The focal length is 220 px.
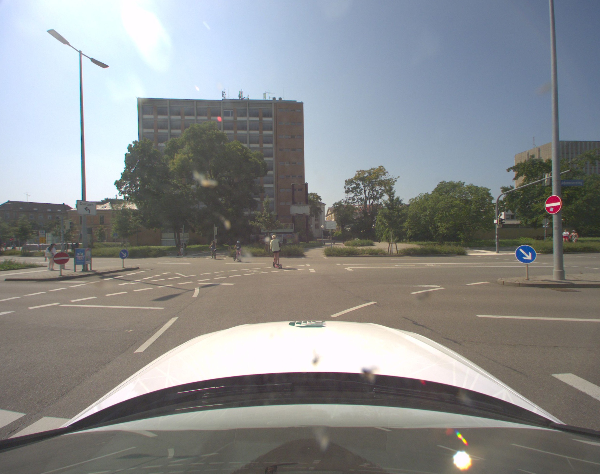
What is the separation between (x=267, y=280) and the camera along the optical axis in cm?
869

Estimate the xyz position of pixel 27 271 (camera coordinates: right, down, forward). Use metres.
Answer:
(-17.32, 2.19, 14.03)

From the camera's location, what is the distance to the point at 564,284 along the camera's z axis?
21.9 feet

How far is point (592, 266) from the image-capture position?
11087mm

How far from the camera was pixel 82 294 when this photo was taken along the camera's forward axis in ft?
22.8

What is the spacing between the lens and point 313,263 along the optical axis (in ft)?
49.4

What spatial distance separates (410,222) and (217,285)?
2666 centimetres

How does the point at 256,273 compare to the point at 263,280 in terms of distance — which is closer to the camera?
the point at 263,280

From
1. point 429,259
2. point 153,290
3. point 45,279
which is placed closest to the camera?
point 153,290

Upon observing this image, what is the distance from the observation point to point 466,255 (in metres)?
19.0

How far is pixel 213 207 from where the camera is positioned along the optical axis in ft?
111

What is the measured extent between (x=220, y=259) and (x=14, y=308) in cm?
1518

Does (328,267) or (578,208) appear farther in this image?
(578,208)

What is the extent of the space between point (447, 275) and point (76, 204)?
1855cm

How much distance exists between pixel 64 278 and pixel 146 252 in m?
16.8

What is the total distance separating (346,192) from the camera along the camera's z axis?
5020 cm

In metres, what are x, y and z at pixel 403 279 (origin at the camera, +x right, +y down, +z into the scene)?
(3.71, 1.61, 8.41)

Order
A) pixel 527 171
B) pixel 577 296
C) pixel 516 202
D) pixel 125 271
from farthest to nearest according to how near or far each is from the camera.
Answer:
pixel 516 202 → pixel 527 171 → pixel 125 271 → pixel 577 296

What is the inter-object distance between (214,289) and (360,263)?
9569 mm

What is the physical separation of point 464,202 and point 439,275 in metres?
20.1

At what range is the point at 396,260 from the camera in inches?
624

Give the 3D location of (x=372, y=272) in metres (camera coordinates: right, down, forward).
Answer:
(3.19, 1.68, 10.49)

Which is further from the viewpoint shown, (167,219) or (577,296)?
(167,219)
